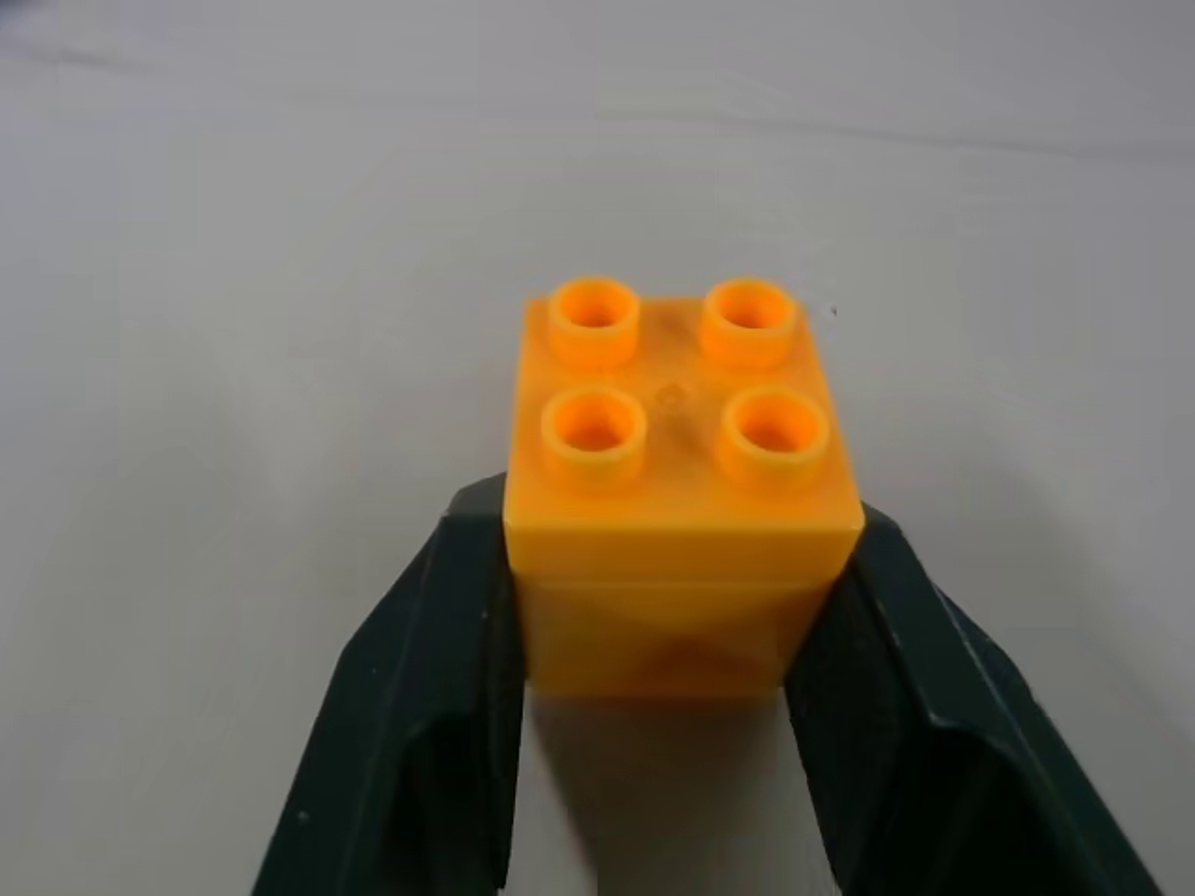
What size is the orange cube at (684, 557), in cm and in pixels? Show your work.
Real size ≈ 4.6 cm
Edge pixels: (684, 299), (684, 699)
Size in pixels = 699 - 299 = 400 px
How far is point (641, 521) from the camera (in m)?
0.065
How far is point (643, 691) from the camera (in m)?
0.085
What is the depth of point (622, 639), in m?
0.078
